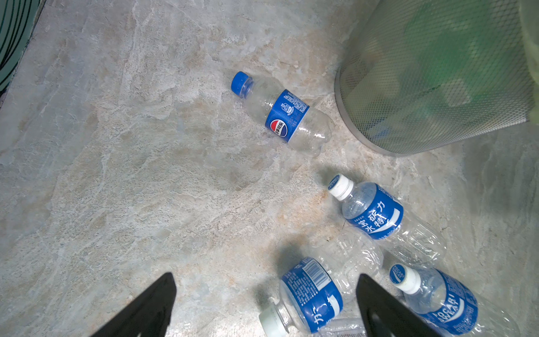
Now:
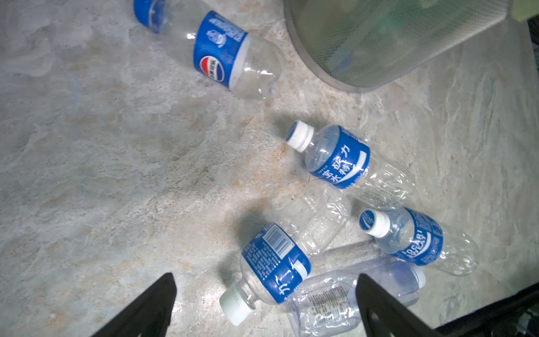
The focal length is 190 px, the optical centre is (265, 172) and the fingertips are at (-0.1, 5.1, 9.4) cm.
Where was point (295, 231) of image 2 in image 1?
[327, 270]
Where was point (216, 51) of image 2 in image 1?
[285, 117]
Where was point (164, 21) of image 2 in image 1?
[250, 92]
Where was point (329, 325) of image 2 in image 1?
out of view
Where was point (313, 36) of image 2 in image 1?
[358, 111]
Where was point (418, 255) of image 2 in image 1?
[450, 321]
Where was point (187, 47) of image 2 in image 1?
[263, 111]
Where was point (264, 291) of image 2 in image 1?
[301, 316]
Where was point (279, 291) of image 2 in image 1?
[314, 320]
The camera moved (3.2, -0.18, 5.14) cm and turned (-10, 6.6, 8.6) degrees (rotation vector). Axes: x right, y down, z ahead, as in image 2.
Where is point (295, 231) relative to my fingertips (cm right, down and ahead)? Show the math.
In image 1: (327, 270)
Lens distortion: small
With the camera's turn undone = (327, 270) rotated by (10, -6.6, -8.6) degrees = (311, 221)
Shift in x = 311 - 295 = 16 px
Pixels from centre = 311 - 265 = 46 px
Depth = (focal length * move right - pixels from centre * move ahead) / shift = (190 * 3.2 - 46 * 5.14) / 16 = (608 - 236.44) / 16 = 371.56 / 16 = 23.2 cm
Right of the camera ~ 3.6 cm
Down from the camera ~ 6.7 cm
Offset = (right, down, depth) - fingertips = (3.6, 6.7, 23.2) - (-0.1, 5.1, 9.4) = (3.7, 1.6, 13.8) cm
Would the fingertips close on that exact spot? no
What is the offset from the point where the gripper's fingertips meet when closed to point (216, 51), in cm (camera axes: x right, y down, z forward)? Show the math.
In image 1: (285, 117)
Lens distortion: small
With the camera's turn undone = (285, 117) rotated by (10, -6.6, -8.6) degrees = (252, 78)
Shift in x = 252 - 216 = 36 px
Pixels from centre = 252 - 265 = -13 px
Depth = (focal length * move right - pixels from centre * move ahead) / shift = (190 * 3.2 - (-13) * 5.14) / 36 = (608 - (-66.82)) / 36 = 674.82 / 36 = 18.7 cm
Right of the camera ~ -4.9 cm
Down from the camera ~ -11.2 cm
Offset = (right, down, depth) - fingertips = (-4.9, -11.2, 18.7) - (-0.1, 5.1, 9.4) = (-4.8, -16.3, 9.3) cm
Would the fingertips close on that exact spot? no
